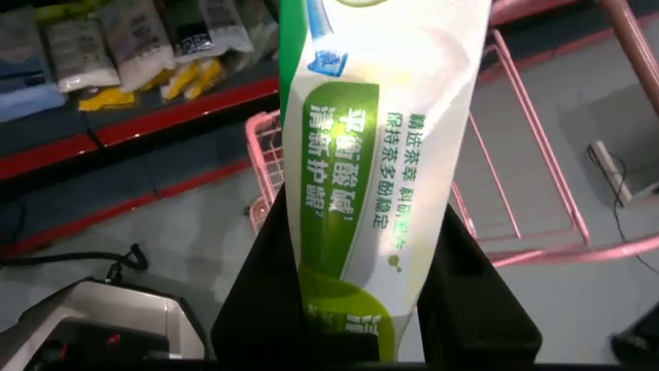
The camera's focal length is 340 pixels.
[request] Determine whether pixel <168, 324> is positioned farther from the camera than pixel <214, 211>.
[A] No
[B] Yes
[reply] A
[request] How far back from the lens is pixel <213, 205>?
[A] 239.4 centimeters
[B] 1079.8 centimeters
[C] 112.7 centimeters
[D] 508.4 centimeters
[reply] C
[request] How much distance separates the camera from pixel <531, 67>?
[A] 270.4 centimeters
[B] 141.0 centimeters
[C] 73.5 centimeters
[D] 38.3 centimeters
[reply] B
